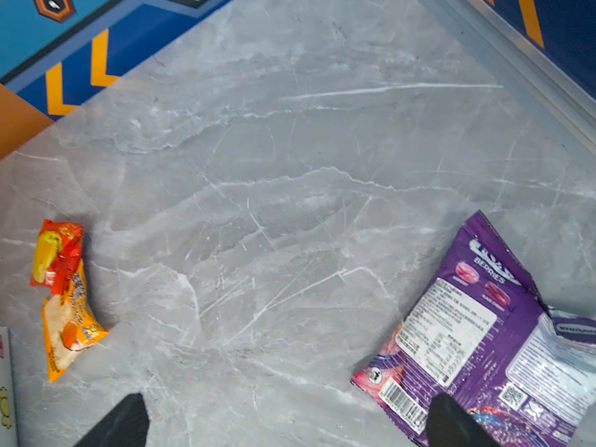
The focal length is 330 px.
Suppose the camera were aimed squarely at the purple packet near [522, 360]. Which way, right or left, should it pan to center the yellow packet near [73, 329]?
Left

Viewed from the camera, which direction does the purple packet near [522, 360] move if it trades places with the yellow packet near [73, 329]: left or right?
Left

